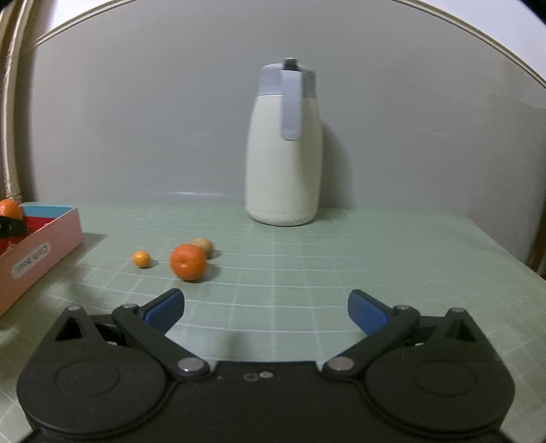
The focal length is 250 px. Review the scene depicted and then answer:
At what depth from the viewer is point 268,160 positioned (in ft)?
1.273

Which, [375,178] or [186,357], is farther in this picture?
[375,178]

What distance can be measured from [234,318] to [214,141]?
403 millimetres

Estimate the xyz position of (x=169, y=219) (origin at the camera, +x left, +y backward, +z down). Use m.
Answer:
(0.176, -0.436, -0.021)

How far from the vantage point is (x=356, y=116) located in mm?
472

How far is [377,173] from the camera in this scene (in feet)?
1.683

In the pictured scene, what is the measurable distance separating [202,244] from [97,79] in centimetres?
55.5

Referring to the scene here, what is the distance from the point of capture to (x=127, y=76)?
45.3 cm

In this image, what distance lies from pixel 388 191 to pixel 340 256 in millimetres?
286

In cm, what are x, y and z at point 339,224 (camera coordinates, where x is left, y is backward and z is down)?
(-13.0, -44.4, -1.3)

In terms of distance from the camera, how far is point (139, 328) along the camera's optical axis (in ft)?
0.238

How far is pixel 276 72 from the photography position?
340 millimetres

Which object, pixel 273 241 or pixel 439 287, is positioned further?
pixel 273 241

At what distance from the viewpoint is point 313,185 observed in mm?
414

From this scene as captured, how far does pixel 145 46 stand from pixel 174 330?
60.3 cm

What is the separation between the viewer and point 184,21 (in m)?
0.404

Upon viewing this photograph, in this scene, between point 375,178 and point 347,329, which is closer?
point 347,329

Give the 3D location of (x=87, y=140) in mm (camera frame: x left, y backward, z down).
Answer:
(469, -512, -240)

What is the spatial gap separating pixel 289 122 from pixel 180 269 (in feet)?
0.760

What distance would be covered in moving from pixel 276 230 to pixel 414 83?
1.509ft

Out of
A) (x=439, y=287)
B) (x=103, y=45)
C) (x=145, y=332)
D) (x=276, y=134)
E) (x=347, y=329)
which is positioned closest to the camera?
(x=145, y=332)

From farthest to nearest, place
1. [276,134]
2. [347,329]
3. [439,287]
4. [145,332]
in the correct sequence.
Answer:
[276,134] → [439,287] → [347,329] → [145,332]

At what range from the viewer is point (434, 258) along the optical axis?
1.087 ft
